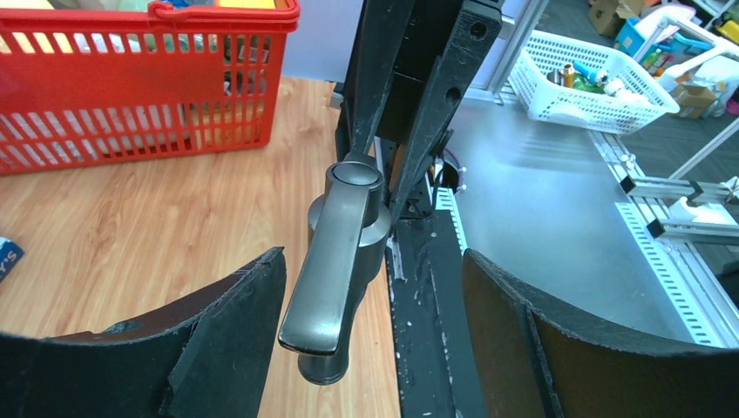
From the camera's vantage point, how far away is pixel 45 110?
1.409 ft

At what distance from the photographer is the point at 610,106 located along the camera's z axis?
80.3 cm

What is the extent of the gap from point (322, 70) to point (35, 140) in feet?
1.690

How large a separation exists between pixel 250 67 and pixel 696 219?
856 mm

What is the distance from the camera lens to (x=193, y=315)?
8.2 centimetres

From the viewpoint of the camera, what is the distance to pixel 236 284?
0.104m

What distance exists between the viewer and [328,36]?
29.68 inches

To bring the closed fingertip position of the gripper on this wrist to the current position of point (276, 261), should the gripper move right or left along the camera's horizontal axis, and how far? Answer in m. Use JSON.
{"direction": "left", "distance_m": 0.034}

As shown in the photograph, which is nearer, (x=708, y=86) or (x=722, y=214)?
(x=722, y=214)

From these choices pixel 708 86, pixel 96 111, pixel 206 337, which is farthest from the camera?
pixel 708 86

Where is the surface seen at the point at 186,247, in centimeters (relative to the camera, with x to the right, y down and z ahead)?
(-24.5, 4.6, 48.5)

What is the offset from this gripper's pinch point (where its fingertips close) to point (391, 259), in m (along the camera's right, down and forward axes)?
(0.023, 0.050, 0.390)

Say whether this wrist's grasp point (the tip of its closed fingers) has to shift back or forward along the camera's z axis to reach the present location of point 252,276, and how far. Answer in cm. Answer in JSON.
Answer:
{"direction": "back", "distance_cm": 3.9}

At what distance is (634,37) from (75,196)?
166.87 inches

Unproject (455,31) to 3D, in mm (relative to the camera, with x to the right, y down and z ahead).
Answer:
(38, -88, 181)

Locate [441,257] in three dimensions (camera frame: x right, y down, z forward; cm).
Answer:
(9.6, 6.6, 55.5)

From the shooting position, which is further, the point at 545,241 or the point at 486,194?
the point at 486,194

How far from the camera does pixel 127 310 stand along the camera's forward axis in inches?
16.71

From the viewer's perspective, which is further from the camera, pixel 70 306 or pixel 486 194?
pixel 486 194

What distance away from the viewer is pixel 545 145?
79.5cm

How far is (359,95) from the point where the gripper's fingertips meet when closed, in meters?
0.090

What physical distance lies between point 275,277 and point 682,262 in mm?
789

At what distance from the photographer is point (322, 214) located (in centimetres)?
10.6

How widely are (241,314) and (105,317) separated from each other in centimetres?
42.1

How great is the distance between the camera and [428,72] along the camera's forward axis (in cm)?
21.1

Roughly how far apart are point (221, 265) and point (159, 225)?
10.4cm

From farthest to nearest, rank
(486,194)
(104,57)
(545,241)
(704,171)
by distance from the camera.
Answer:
1. (704,171)
2. (486,194)
3. (545,241)
4. (104,57)
